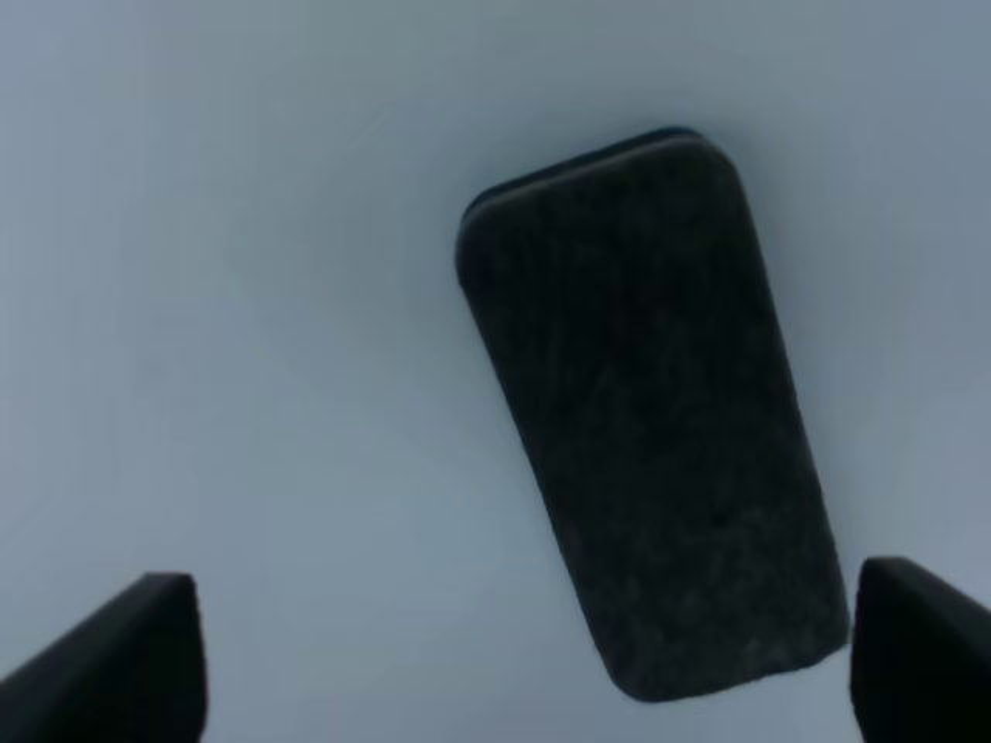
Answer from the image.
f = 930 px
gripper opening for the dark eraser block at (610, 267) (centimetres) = 5.2
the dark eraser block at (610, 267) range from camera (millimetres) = 171
